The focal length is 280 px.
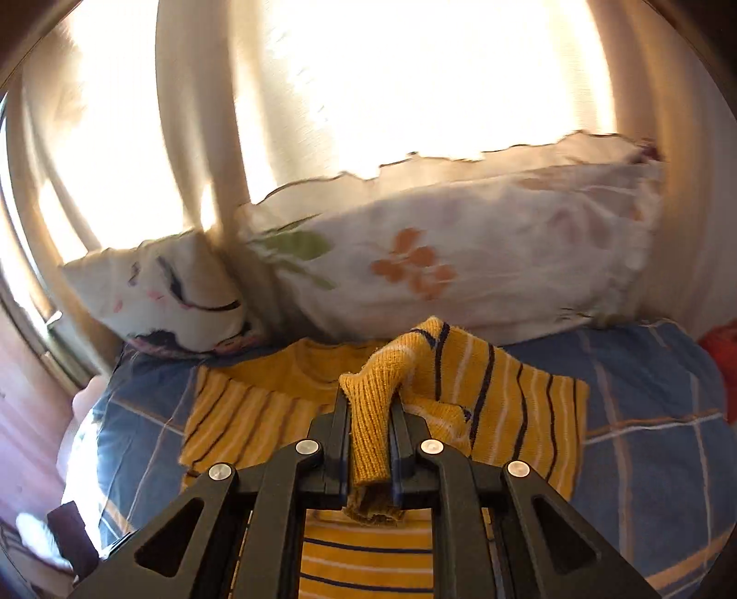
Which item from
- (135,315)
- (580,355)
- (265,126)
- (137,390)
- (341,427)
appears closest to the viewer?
(341,427)

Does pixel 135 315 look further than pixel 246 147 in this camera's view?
Yes

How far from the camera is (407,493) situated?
0.063 metres

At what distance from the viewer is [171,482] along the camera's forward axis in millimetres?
277

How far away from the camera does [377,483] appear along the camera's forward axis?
0.075 m

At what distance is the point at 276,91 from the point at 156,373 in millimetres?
501

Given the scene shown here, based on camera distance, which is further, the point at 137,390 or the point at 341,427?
the point at 137,390

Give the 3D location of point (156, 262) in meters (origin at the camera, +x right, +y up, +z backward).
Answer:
(-0.244, 0.063, -0.266)

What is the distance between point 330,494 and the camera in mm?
63

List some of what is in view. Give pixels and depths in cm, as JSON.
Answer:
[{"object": "ribbed yellow cuff", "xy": [371, 415], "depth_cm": 9.1}]

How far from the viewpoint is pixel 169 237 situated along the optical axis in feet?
0.826

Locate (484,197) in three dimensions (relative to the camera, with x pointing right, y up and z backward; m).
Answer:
(0.109, 0.107, -0.223)

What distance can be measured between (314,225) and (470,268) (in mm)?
160

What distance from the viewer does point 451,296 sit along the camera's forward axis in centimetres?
29.8

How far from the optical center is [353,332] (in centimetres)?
39.9

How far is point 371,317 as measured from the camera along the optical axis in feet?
1.174

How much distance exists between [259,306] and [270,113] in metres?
0.298

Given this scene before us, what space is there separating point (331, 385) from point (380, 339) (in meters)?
0.092
